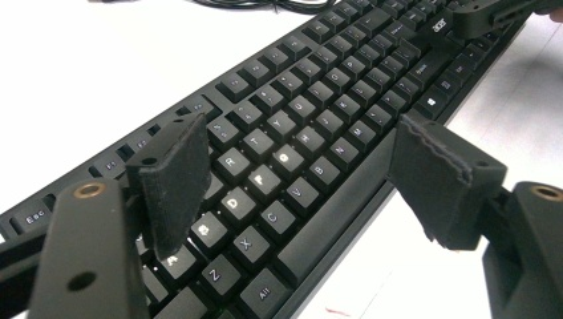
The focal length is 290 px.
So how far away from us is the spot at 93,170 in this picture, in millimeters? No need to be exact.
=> 147 millimeters
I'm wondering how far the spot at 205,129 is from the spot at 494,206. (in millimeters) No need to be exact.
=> 94 millimeters
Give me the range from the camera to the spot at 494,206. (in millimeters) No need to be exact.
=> 73 millimeters
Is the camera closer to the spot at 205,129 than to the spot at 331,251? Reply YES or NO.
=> YES
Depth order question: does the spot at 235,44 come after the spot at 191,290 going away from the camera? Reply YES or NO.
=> YES
